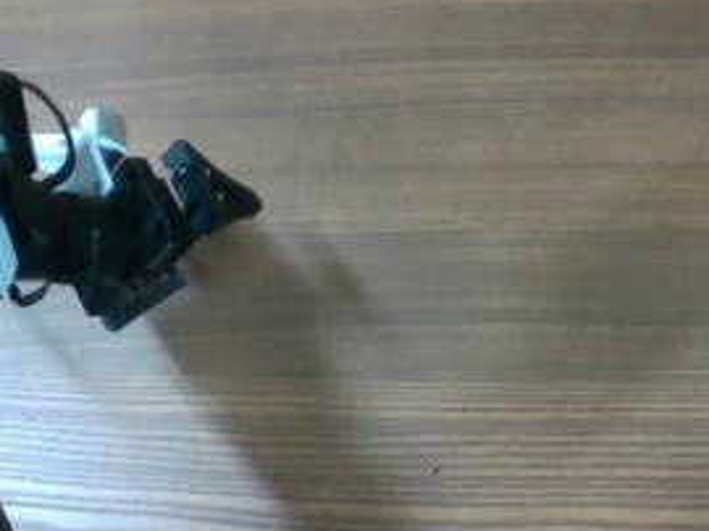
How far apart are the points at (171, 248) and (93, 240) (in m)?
0.05
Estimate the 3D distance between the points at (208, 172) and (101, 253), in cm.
9.9
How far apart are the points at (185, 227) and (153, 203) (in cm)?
2.5
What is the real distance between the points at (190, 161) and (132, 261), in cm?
7.6
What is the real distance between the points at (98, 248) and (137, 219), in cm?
3.6
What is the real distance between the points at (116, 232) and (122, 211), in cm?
1.7
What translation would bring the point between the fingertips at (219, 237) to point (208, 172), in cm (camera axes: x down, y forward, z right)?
-4.2, -6.2, 0.5
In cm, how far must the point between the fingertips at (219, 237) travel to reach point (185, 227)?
9.9
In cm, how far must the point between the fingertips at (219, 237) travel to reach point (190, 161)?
10.1
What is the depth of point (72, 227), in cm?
74.9
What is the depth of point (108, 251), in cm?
77.3
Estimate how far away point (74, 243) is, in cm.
75.1
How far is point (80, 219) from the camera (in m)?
0.76
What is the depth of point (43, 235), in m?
0.69
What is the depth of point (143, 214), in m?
0.79
